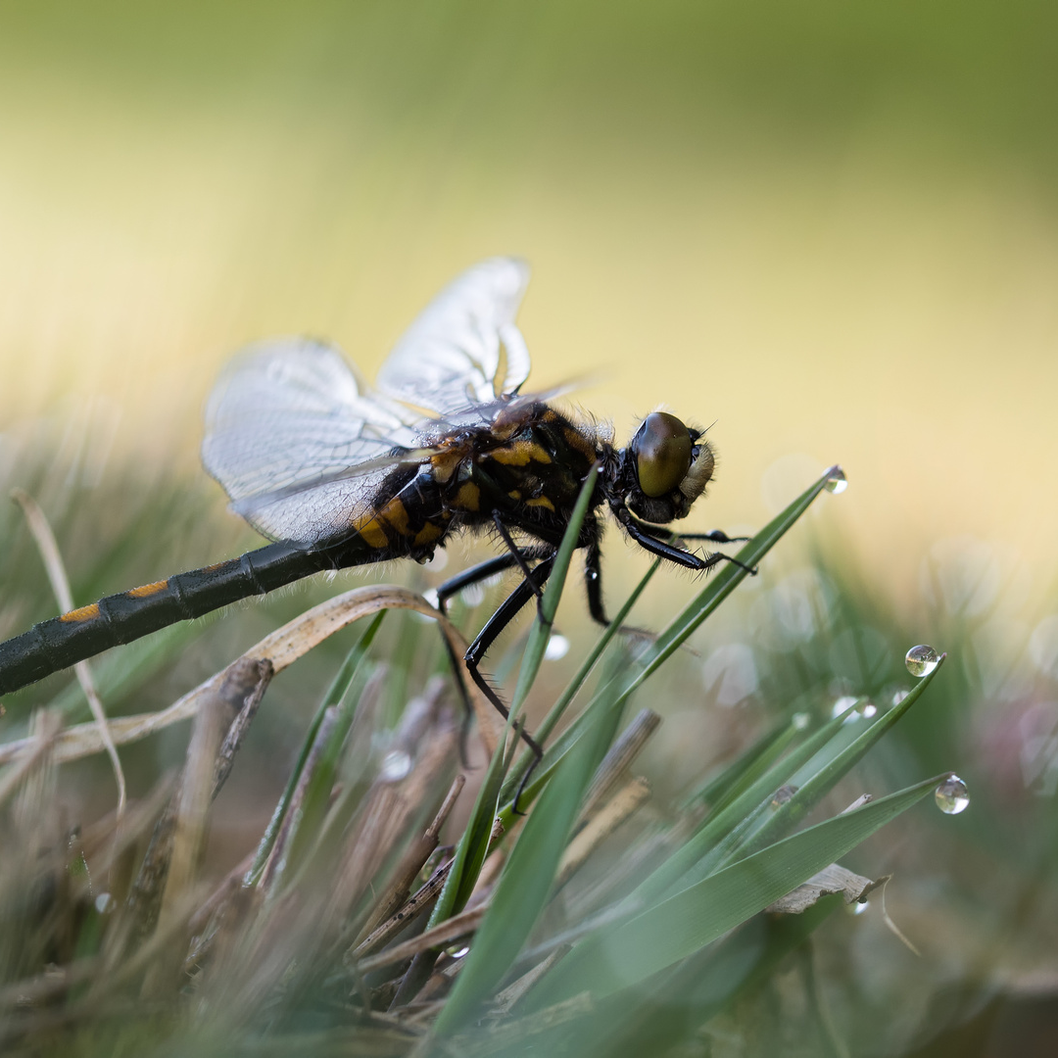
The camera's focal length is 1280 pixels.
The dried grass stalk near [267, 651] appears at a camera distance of 5.6 cm.
